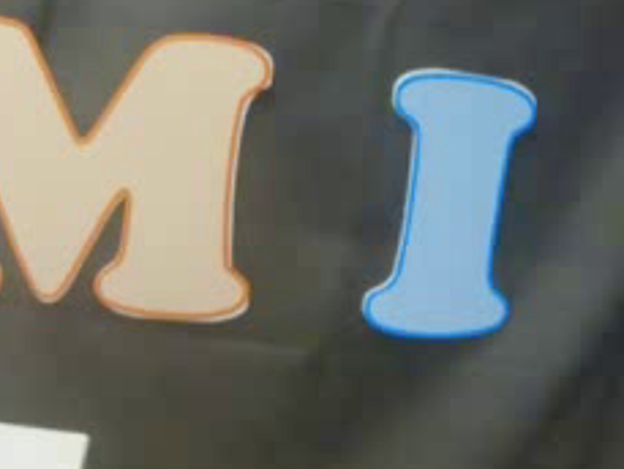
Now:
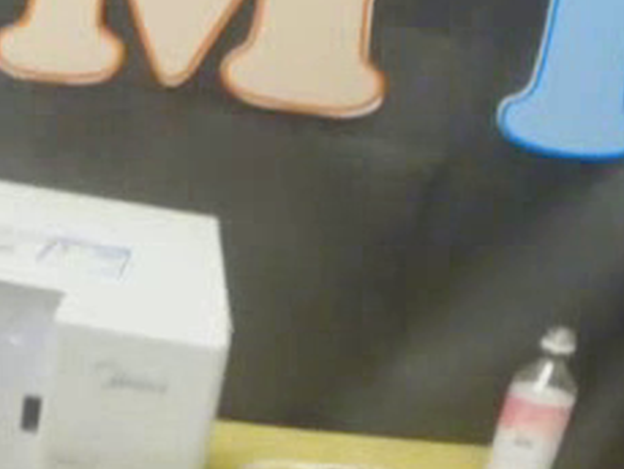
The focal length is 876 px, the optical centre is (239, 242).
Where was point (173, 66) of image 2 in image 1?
[49, 285]
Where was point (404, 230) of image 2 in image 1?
[279, 415]
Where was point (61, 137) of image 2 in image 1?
out of view
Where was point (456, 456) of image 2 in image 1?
out of view
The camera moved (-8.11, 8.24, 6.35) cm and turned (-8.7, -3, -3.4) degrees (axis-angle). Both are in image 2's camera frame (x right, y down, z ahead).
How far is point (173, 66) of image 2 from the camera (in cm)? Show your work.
Match in image 1: (49, 285)
Lens distortion: too large to triangulate
Depth ≈ 78.9 cm
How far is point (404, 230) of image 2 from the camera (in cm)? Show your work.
Match in image 1: (279, 415)
Lens distortion: too large to triangulate
Depth ≈ 84.2 cm
